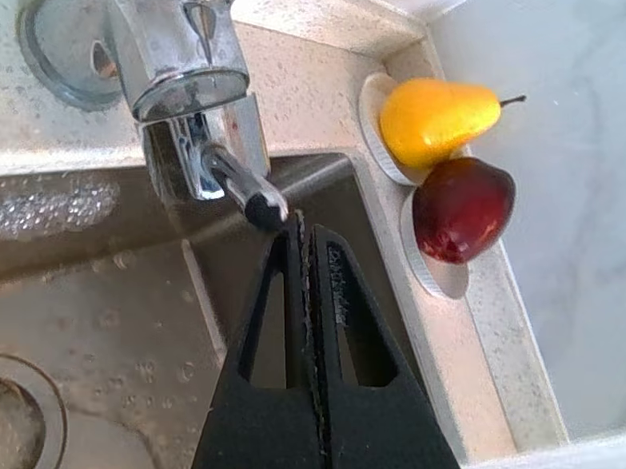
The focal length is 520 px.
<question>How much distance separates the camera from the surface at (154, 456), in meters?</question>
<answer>0.446</answer>
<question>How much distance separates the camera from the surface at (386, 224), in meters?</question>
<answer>0.467</answer>
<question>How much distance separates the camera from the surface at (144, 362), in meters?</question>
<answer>0.468</answer>
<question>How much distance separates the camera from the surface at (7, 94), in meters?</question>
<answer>0.206</answer>
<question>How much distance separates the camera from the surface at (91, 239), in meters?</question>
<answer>0.395</answer>
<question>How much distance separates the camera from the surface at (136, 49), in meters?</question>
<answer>0.201</answer>
